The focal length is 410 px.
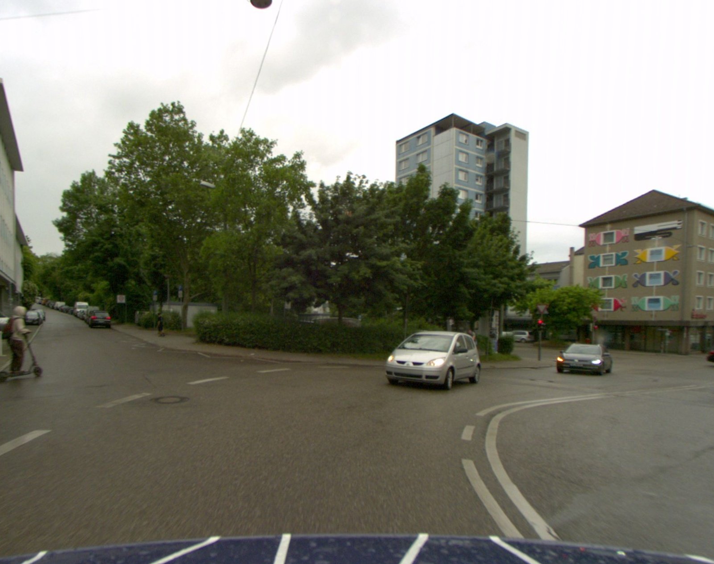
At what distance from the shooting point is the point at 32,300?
53229 mm

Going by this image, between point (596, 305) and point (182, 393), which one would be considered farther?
point (596, 305)

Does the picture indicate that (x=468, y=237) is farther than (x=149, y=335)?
No

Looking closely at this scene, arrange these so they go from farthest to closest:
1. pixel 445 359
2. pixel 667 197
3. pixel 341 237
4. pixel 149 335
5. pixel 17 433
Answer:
pixel 667 197
pixel 149 335
pixel 341 237
pixel 445 359
pixel 17 433

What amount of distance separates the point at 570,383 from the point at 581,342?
46.6m

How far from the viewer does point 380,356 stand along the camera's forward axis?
20.5 metres

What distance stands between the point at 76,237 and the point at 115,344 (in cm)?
3267

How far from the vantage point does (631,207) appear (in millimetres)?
57093

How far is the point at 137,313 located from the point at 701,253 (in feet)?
207

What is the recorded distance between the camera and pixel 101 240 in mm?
39365

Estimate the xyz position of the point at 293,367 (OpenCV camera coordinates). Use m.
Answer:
(-2.35, 3.08, 14.12)

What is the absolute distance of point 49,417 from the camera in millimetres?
6136

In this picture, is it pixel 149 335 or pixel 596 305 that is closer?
pixel 149 335

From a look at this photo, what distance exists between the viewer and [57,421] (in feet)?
19.3

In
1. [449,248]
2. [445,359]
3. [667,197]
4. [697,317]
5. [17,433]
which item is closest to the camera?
[17,433]

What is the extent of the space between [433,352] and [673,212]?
169ft

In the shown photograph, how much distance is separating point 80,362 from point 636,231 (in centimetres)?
6025

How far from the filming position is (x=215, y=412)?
694cm

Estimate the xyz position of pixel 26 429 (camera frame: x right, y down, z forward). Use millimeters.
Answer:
(-5218, 2295, 5403)

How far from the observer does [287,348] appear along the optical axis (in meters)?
18.9

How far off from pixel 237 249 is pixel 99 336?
1402 centimetres

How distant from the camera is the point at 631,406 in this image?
36.7 ft

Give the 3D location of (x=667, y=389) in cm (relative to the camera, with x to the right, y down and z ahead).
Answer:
(1086, 396, 1631)
